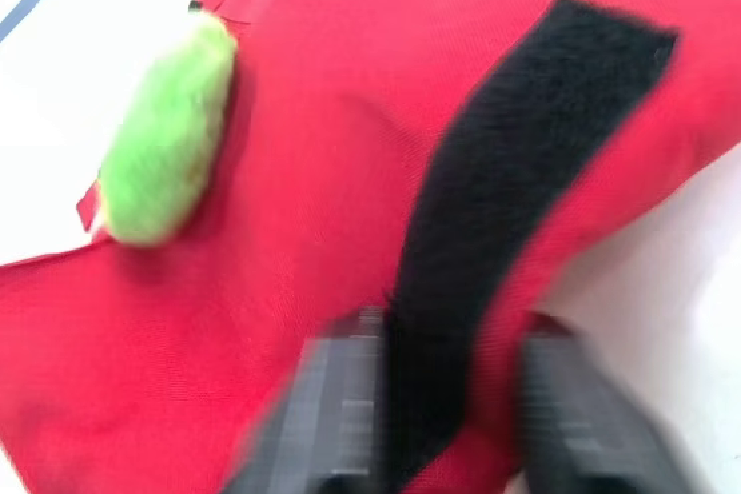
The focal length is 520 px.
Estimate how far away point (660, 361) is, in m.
0.10
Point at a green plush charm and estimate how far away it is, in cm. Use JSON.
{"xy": [155, 168], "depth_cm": 13.5}
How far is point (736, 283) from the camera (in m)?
0.10
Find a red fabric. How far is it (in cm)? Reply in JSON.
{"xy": [114, 385], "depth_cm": 13.0}
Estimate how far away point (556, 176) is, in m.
0.08
